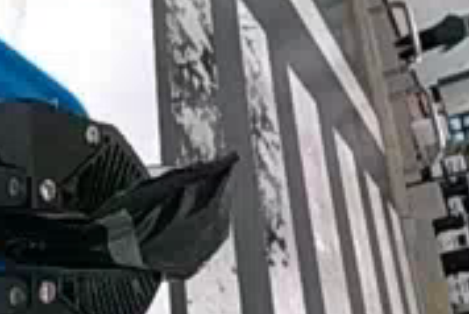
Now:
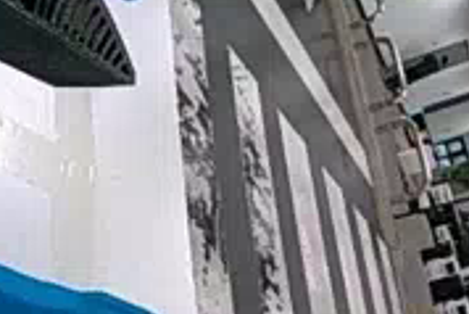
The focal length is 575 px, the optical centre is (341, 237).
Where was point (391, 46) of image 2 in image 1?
[406, 11]
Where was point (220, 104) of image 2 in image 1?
[225, 50]
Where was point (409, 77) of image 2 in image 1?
[424, 45]
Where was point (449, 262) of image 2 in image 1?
[461, 234]
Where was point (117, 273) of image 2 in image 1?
hidden
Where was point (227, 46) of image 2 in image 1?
out of view
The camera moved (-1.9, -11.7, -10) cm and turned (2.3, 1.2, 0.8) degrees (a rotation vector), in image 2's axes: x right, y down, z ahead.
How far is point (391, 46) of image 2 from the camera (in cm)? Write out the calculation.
Same point in image 1: (406, 11)
Lens distortion: small
With the camera's turn undone = (406, 11) rotated by (-2.3, -1.2, -0.8) degrees = (390, 37)
Disparity in y = 37 - 46 = -9 px, too small to triangulate
Estimated depth ≈ 781.6 cm
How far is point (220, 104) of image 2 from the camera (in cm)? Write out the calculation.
Same point in image 1: (225, 50)
Lens distortion: small
With the camera's turn undone = (225, 50) rotated by (-2.3, -1.2, -0.8) degrees = (211, 76)
Disparity in y = 76 - 104 = -28 px
Pixels from centre = 76 - 237 = -161 px
Depth = (focal length * move down - pixels from centre * move ahead) / disparity = (575 * (-11.7) - (-161) * (-10)) / (-28) = (-6727.5 - 1610) / (-28) = -8337.5 / (-28) = 297.8 cm
